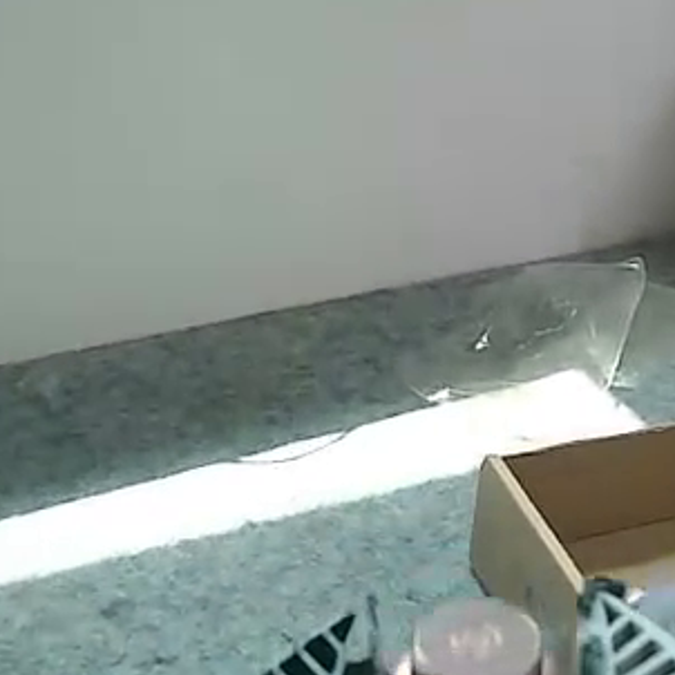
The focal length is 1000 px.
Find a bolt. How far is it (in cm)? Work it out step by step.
Pixel: (474, 649)
Opposite edges: (412, 666), (542, 666)
Apparent size = 542 - 412 = 130 px
True size ≈ 1.5 cm
Distance from the camera = focal length · true size / apparent size = 1000 · 1.5 / 130 = 11.5 cm
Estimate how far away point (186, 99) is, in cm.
44.6
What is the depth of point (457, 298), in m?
0.556
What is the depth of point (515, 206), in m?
0.575
